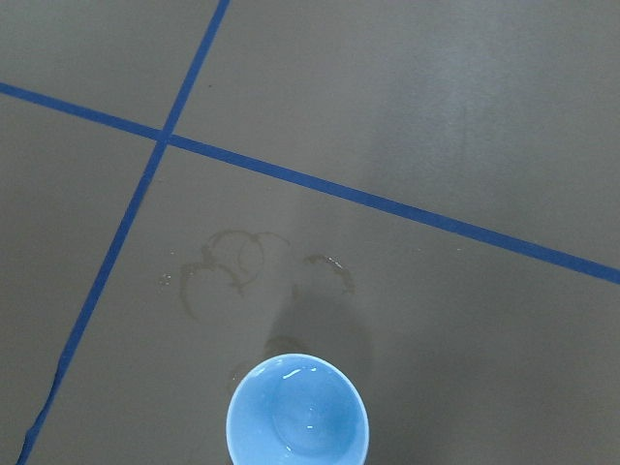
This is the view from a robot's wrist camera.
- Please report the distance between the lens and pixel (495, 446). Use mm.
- 308 mm
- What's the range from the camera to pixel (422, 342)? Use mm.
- 328 mm
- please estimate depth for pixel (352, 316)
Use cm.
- 33.8 cm
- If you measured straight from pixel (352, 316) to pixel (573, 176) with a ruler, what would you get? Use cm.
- 19.9 cm
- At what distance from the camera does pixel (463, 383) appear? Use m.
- 0.319 m
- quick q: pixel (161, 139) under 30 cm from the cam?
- nope
